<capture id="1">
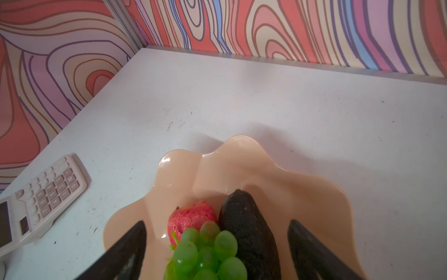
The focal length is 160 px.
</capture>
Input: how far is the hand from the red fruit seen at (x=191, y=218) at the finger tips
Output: About 7.8 centimeters straight-line.
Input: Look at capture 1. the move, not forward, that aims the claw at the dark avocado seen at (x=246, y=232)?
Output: Adjust 3.2 centimeters right and 5.6 centimeters down.
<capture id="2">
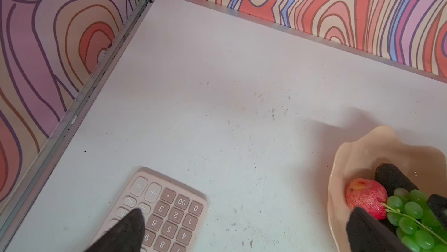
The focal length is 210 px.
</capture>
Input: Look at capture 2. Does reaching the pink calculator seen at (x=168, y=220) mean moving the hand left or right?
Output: Pretty sure it's left.
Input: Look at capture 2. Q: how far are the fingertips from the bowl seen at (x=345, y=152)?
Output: 28.7 centimeters from the fingertips.
